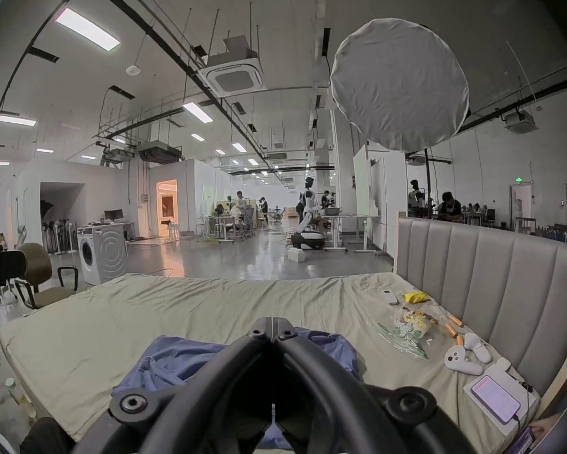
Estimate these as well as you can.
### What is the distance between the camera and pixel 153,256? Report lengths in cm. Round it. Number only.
417

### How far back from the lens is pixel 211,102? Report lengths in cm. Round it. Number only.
429

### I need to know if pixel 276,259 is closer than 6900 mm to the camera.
Yes.

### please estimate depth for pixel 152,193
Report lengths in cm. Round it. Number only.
691

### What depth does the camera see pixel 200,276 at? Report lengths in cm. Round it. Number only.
282

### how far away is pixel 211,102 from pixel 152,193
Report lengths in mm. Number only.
4681

